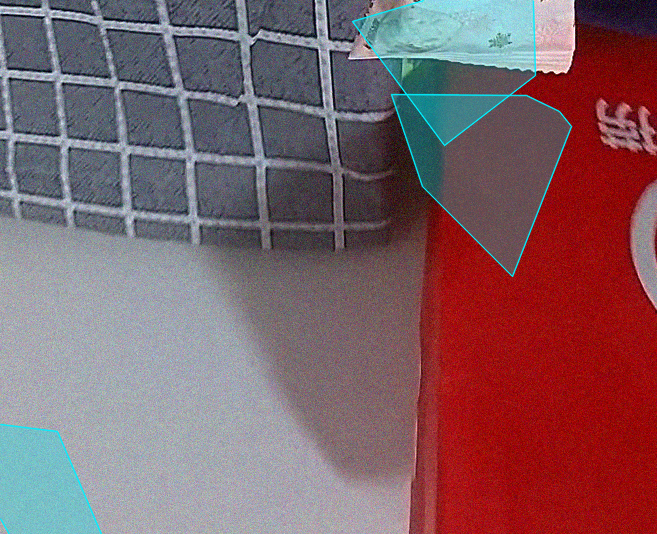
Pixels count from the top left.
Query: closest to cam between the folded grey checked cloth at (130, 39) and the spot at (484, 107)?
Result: Checking the folded grey checked cloth at (130, 39) against the spot at (484, 107), the one with less depth is the spot at (484, 107).
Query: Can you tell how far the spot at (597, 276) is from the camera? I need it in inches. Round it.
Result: Measured from the camera, the spot at (597, 276) is 8 in away.
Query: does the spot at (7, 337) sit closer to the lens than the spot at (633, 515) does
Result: No.
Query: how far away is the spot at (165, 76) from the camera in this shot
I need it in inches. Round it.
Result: The photo places the spot at (165, 76) at a depth of 11 in.
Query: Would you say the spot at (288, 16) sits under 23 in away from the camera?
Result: Yes.
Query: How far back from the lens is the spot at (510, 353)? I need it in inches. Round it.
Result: From the lens, the spot at (510, 353) is about 7 in away.
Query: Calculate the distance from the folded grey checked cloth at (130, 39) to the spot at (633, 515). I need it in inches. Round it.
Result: The straight-line distance between the folded grey checked cloth at (130, 39) and the spot at (633, 515) is 12 in.
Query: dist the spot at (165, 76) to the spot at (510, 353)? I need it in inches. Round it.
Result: The Euclidean distance from the spot at (165, 76) to the spot at (510, 353) measures 8 in.
